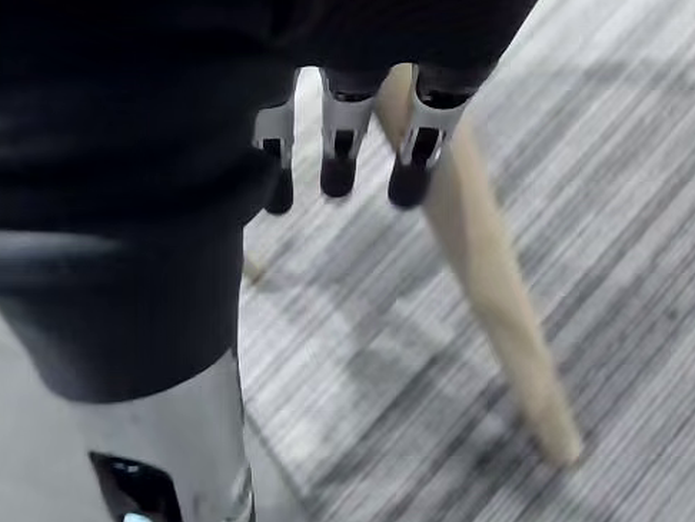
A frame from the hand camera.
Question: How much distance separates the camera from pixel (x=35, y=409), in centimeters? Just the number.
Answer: 19.7

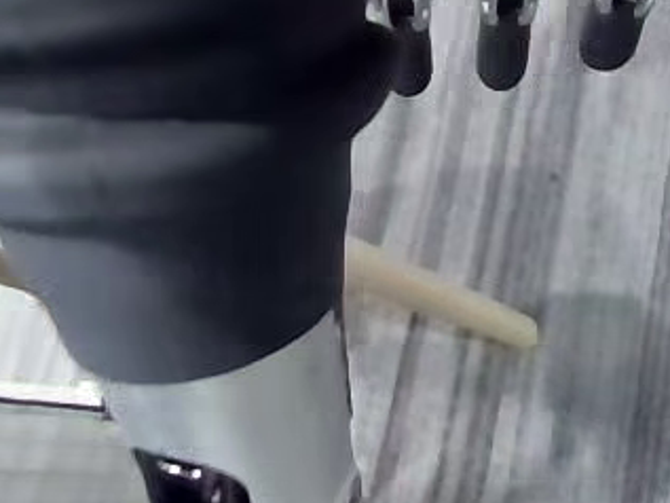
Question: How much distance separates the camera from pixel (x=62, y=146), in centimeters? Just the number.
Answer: 5.2

